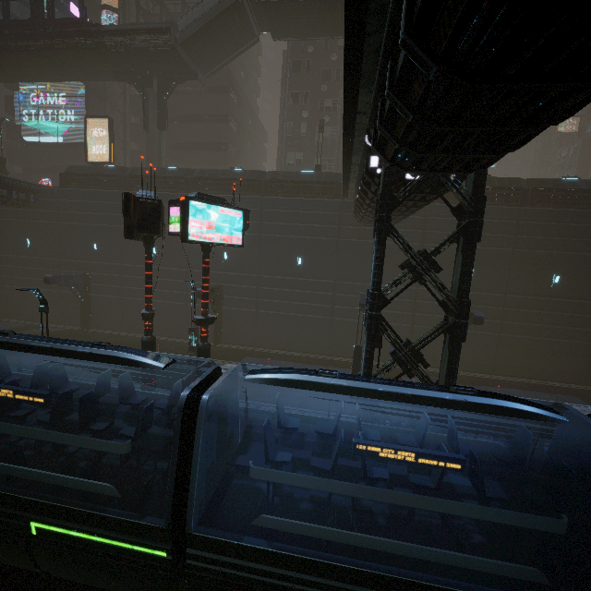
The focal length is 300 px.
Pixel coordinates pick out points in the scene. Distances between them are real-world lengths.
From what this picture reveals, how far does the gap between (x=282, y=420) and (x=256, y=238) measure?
1757 centimetres

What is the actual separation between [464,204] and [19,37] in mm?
36976

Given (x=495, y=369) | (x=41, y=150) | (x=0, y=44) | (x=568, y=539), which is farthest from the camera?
(x=41, y=150)

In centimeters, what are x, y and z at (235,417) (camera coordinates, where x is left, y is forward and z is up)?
(161, 799, -331)

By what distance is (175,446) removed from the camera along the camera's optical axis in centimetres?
593

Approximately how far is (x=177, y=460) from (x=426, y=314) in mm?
19964

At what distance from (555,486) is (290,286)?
1876 centimetres

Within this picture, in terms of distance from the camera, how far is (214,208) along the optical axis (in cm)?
1062

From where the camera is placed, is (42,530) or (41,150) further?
(41,150)

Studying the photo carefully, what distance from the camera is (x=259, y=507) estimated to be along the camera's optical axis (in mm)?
6238

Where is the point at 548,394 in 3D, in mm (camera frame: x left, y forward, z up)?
(-16124, 18797, -6315)

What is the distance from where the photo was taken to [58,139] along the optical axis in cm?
3572

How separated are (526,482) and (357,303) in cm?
1630

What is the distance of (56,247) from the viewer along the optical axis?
2594 cm

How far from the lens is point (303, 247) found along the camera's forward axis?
22.5m

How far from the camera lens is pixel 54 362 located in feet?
41.9

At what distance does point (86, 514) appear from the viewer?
20.5 ft

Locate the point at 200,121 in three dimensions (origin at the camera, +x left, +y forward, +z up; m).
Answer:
(11.05, 34.50, 20.32)

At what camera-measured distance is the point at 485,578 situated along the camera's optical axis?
573 cm

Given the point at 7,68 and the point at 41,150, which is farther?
the point at 41,150

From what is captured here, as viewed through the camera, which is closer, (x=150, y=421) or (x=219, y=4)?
(x=150, y=421)

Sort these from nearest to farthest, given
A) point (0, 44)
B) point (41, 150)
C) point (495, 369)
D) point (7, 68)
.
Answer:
1. point (495, 369)
2. point (0, 44)
3. point (7, 68)
4. point (41, 150)

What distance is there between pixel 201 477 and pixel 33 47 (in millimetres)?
36863
